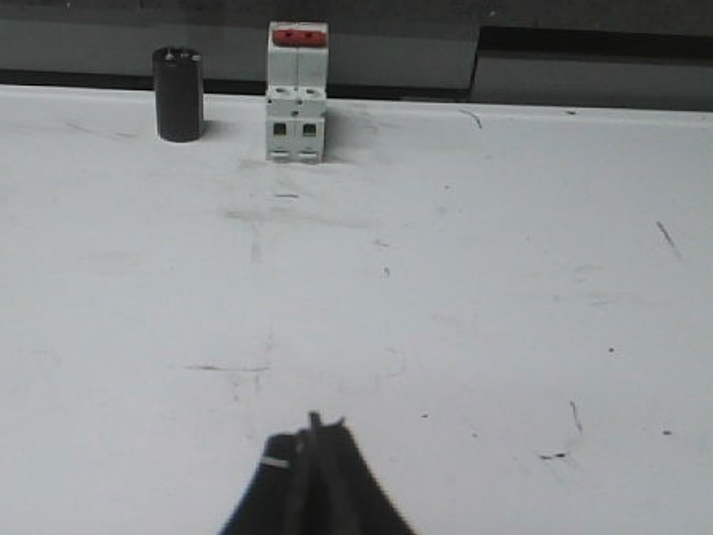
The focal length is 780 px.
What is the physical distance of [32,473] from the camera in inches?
10.93

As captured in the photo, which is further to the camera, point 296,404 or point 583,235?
point 583,235

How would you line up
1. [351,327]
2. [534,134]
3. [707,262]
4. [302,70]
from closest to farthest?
[351,327] → [707,262] → [302,70] → [534,134]

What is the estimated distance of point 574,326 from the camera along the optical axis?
1.223 feet

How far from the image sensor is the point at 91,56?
0.54 metres

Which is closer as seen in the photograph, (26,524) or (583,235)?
(26,524)

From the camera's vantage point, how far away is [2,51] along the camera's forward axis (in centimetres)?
53.0

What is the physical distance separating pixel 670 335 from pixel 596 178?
5.67 inches

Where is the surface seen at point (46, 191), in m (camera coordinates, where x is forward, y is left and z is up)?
(0.433, 0.175, 0.043)

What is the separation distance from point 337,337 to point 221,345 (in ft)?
0.17

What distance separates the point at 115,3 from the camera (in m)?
0.50

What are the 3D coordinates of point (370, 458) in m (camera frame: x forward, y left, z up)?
(0.298, -0.005, -0.073)

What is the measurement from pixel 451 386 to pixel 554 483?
58mm

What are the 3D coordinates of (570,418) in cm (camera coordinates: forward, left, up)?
(32.5, -8.6, -6.1)

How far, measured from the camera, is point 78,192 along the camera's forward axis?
0.43 metres

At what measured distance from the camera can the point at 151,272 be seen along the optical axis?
38.0 cm

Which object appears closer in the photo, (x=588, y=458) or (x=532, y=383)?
(x=588, y=458)

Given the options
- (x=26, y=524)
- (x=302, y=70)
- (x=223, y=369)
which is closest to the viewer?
(x=26, y=524)

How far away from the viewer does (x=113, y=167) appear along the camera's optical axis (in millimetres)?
459

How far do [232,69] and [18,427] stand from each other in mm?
328

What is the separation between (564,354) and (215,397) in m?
0.16

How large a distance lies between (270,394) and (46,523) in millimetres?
98

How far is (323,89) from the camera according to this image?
462mm
